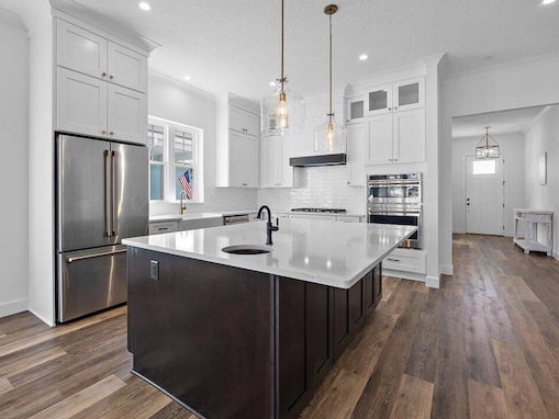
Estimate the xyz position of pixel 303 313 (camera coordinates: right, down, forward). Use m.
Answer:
(0.12, 0.53, 1.57)

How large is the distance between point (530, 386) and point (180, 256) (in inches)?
91.3

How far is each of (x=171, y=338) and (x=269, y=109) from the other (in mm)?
1714

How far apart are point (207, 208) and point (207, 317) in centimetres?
391

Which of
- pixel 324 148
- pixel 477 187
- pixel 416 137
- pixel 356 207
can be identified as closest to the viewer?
pixel 324 148

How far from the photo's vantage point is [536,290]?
4.07 meters

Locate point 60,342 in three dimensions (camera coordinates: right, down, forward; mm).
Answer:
(-1799, 1096, 2399)

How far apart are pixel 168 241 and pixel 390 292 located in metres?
3.01

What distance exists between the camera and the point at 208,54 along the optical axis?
381cm

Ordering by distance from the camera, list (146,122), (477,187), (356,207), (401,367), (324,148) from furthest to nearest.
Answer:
1. (477,187)
2. (356,207)
3. (146,122)
4. (324,148)
5. (401,367)

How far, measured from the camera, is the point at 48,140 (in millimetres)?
2681

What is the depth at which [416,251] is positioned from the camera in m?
4.34

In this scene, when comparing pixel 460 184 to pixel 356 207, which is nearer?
pixel 356 207

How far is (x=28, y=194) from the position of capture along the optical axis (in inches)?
119

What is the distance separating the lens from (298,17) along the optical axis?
3.06 m

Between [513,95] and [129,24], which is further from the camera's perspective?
[513,95]

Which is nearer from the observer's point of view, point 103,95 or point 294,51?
point 103,95

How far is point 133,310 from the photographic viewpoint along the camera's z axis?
199 centimetres

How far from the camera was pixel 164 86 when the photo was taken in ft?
14.7

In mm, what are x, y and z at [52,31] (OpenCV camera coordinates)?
(-2045, -1602, 2632)

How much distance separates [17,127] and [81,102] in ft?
2.55

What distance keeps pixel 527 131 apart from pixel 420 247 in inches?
275

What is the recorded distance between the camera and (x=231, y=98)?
535 centimetres
